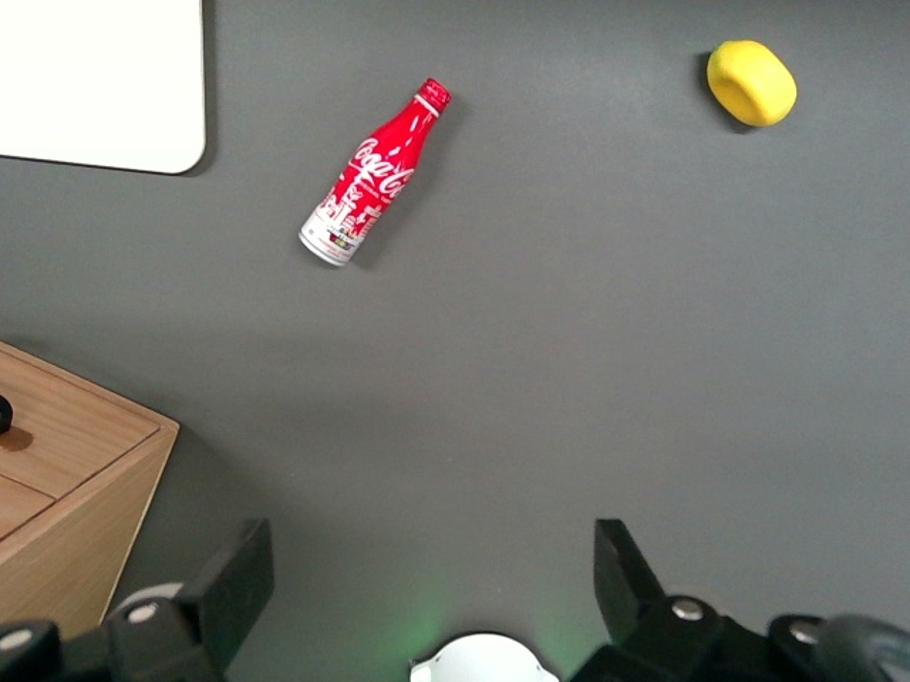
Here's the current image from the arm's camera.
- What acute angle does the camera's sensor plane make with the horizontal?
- 16 degrees.
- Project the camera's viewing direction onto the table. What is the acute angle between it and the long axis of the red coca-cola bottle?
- 34 degrees.
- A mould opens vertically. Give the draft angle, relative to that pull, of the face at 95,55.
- 89 degrees.
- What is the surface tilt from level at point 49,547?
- 90 degrees.
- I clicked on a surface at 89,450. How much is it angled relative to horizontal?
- 90 degrees.
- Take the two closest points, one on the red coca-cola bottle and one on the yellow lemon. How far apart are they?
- 9 inches.
